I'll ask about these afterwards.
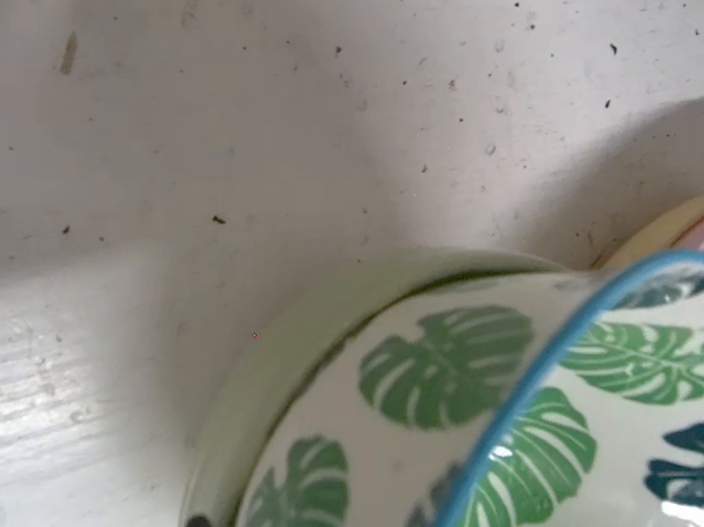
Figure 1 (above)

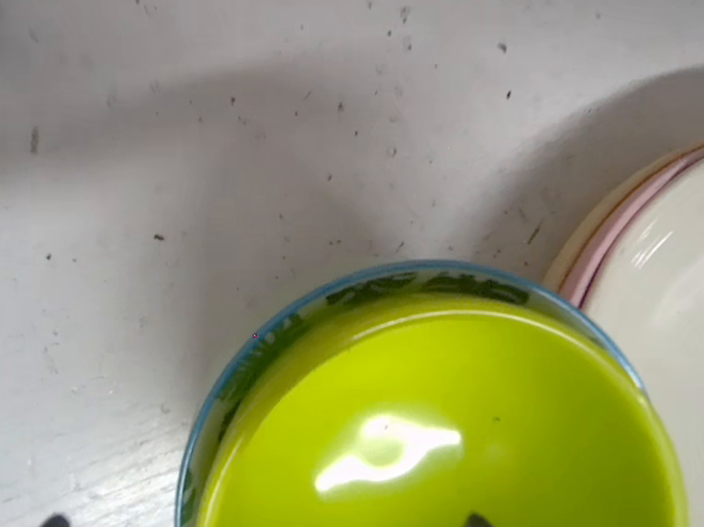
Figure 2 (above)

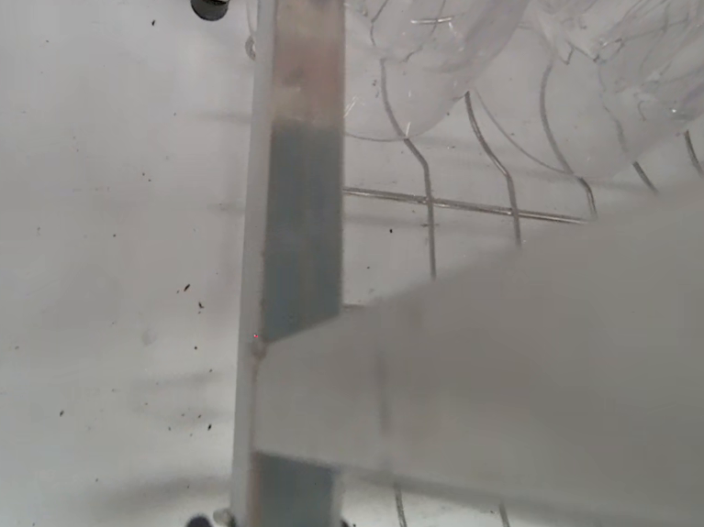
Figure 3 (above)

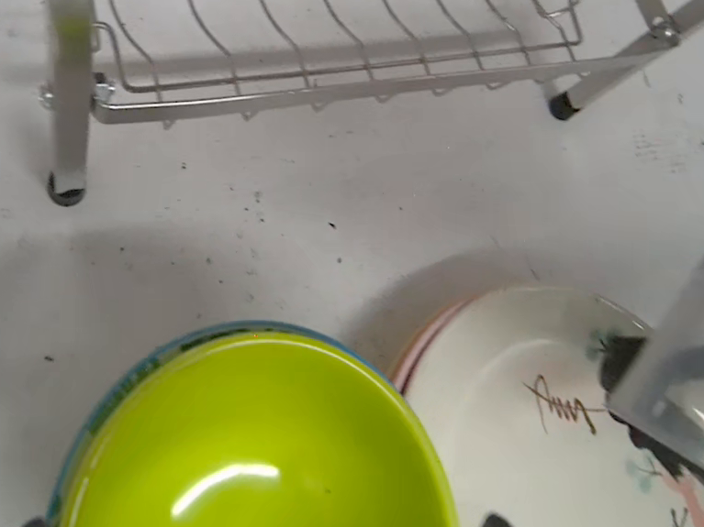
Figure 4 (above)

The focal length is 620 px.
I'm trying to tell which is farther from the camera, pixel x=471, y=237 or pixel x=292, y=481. Pixel x=471, y=237.
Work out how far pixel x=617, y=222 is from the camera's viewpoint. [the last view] 41.4 centimeters.
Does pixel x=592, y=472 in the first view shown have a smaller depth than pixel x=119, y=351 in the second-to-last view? Yes.
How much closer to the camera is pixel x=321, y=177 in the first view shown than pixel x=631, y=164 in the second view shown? 10.2 centimeters.
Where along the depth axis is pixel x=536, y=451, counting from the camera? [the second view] 17.7 centimeters.
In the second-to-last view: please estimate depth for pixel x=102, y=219 21.8 centimeters.
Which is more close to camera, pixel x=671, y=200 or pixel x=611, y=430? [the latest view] Pixel x=611, y=430.
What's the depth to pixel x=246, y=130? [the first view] 14.9 centimeters.
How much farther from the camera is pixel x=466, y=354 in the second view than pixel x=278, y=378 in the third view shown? 9.2 centimeters.
